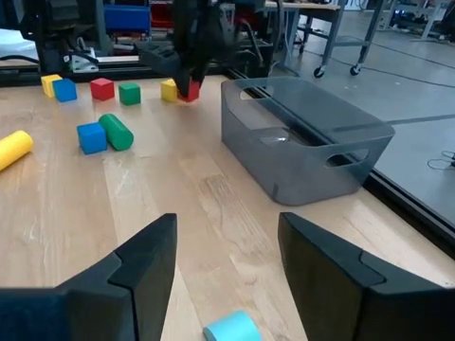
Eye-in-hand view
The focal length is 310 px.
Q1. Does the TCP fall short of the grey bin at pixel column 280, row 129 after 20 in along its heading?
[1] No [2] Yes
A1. 1

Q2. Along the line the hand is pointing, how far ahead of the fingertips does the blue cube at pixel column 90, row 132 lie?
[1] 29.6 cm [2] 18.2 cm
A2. 1

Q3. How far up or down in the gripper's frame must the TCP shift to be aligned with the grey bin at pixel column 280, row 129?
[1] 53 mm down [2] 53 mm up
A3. 1

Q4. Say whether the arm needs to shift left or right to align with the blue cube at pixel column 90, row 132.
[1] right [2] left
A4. 2

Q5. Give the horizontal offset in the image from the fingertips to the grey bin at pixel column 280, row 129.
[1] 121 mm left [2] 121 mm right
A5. 2

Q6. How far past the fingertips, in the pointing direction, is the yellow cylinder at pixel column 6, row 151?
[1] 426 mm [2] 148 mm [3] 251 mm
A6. 3

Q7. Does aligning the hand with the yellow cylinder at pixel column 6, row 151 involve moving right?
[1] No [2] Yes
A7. 1

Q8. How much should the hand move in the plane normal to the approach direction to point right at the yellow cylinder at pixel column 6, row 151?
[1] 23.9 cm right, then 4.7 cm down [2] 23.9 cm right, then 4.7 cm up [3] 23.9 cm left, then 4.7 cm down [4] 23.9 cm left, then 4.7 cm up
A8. 3

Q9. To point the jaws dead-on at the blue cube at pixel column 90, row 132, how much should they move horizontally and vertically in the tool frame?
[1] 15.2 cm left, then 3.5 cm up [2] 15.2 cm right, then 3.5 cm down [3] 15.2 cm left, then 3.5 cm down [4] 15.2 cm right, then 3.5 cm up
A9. 3

